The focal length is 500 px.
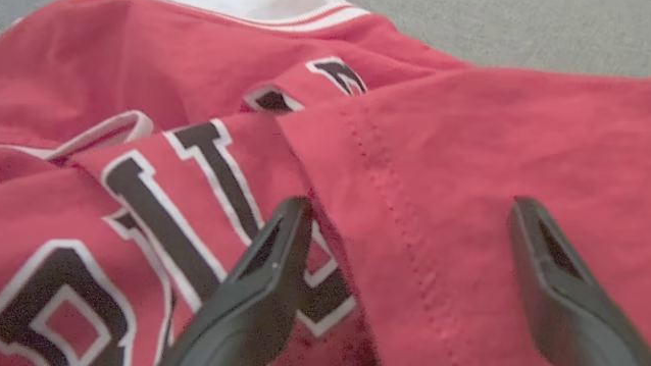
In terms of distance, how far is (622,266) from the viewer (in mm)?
110

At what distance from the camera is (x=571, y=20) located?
243 millimetres

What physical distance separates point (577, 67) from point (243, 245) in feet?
0.557

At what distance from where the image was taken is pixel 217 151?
0.135 meters

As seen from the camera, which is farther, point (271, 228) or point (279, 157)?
point (279, 157)

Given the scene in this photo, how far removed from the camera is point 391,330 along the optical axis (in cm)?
10.0

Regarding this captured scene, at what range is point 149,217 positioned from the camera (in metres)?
0.123

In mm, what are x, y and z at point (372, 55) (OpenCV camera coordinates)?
(17, -46, 180)

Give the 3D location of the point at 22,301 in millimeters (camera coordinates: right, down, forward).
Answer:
(-65, 26, 121)

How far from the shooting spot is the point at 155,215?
123 mm

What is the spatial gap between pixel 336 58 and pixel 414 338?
9.6cm

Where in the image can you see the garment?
(515, 170)

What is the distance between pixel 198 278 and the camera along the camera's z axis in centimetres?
11.9

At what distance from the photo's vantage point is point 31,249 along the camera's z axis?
12.4 cm

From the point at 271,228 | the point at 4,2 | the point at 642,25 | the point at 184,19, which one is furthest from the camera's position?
the point at 4,2

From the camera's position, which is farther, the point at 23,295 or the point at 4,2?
the point at 4,2

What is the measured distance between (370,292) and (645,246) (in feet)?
0.224

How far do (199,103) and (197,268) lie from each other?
0.060 meters
